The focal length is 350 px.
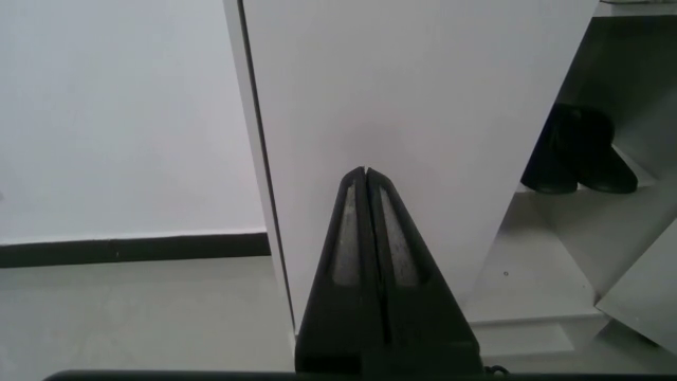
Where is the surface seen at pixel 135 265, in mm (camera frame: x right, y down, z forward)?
(-419, 146, 721)

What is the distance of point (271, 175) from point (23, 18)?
0.426 meters

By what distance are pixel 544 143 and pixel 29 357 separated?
887 mm

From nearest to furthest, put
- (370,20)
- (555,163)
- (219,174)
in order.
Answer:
(370,20), (555,163), (219,174)

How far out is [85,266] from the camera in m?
0.719

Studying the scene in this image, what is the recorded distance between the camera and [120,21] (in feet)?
1.460

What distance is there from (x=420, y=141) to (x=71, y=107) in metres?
0.524

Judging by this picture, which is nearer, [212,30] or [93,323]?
[212,30]

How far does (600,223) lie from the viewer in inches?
20.09

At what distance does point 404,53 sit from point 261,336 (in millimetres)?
546

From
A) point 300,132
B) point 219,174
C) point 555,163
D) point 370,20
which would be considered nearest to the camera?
point 370,20

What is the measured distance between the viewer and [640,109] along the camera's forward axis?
0.441 metres

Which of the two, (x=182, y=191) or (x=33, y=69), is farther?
(x=182, y=191)

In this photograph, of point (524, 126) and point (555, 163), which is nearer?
point (524, 126)

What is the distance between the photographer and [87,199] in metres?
0.623

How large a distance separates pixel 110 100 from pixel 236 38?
0.403 meters

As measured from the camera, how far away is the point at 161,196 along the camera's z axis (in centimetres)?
62.8

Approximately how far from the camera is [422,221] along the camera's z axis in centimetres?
34.7

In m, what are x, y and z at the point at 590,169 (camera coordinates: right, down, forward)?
(0.305, -0.030, 0.416)

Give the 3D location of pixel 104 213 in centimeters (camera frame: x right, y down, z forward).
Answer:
(-43.4, 3.4, 64.5)

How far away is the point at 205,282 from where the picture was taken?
69.3 centimetres

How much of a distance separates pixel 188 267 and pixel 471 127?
63.6cm

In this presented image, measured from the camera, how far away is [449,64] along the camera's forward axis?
0.244 m
